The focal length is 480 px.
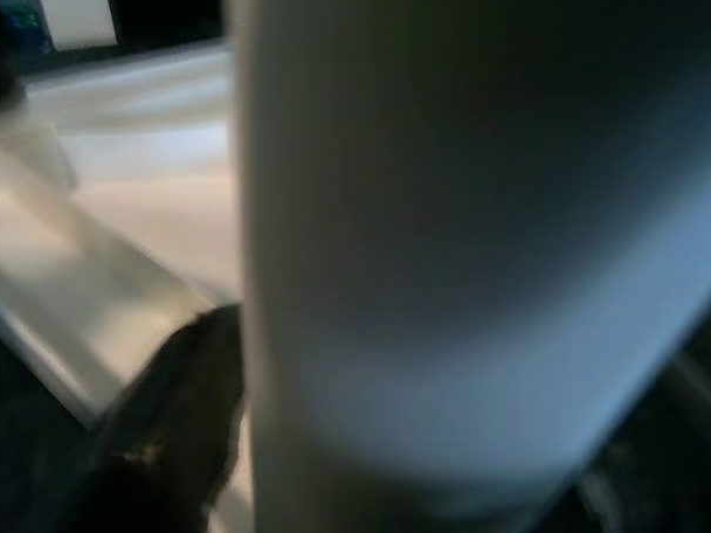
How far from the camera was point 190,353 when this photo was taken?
0.210 feet

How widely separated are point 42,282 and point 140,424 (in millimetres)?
164

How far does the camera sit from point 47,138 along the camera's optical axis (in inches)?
10.43

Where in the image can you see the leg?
(450, 247)

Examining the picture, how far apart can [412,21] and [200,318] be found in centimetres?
4.8

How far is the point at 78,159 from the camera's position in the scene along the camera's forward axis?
263mm

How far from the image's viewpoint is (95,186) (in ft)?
0.835

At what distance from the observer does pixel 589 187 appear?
0.042 metres

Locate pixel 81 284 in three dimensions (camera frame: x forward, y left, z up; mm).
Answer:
(193, 112, -7)

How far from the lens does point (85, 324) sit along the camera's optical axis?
17.5cm

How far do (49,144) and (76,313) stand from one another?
13.5 cm

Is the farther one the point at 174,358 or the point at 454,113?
the point at 174,358

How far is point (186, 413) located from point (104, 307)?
5.38 inches

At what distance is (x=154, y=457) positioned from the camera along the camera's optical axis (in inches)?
2.51

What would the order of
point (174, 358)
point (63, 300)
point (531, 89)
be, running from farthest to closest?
point (63, 300) → point (174, 358) → point (531, 89)

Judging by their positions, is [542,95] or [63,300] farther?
[63,300]

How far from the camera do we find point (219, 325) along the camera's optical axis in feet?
0.218

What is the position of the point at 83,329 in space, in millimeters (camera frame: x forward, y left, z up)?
(174, 100, -23)
